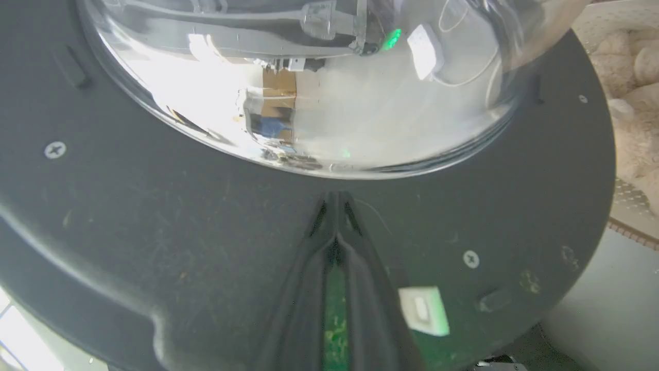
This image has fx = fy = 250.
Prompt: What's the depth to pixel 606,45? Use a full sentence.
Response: Pixel 606,45 lies at roughly 31 centimeters from the camera.

